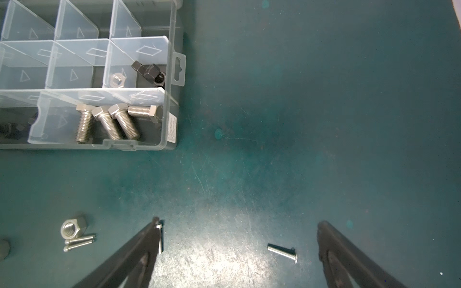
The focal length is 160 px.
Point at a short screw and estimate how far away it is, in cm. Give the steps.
Position in the image: (282, 252)
Opposite edges: (269, 244), (297, 258)
Size in the image = sqrt((297 - 269)**2 + (258 - 244)**2) = 31 px
Real size ~ 3.9 cm
Depth = focal length * real size / size in the image = 160 * 3.9 / 31 = 20.1 cm
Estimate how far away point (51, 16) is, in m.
0.261
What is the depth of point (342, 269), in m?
0.075
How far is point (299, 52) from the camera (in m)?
0.259
